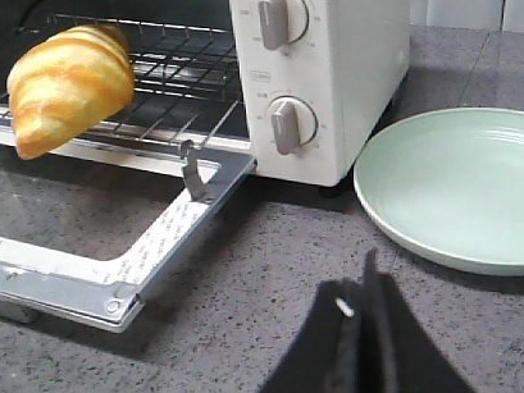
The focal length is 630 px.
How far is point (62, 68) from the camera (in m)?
0.419
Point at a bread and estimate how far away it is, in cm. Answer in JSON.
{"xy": [73, 80], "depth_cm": 41.6}
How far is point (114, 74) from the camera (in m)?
0.435
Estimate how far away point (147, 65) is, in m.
0.617
